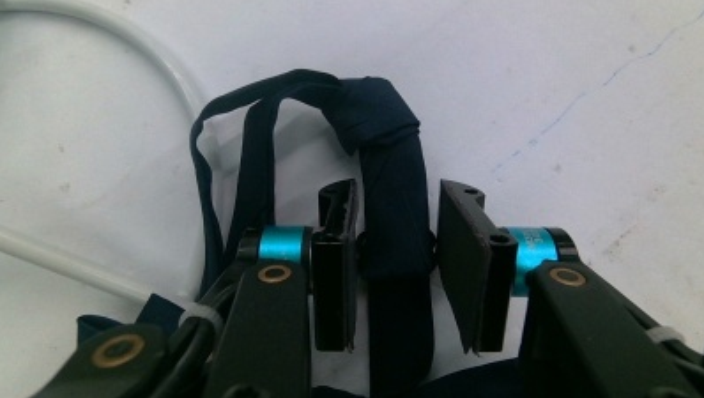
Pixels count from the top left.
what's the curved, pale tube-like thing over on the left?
looks like a white cable or tube
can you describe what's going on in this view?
a black two-jaw gripper with shiny blue parts is open around a folded strip of dark navy fabric. the fabric lies on a whitish surface with a few smudges and a faint blue line, and a pale cable or tube curves along the left side.
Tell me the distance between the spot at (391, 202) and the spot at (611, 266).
74 millimetres
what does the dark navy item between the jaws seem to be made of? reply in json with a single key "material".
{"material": "fabric"}
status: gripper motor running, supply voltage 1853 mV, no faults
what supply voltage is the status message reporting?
1853 mV
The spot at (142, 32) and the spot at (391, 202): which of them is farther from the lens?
the spot at (142, 32)
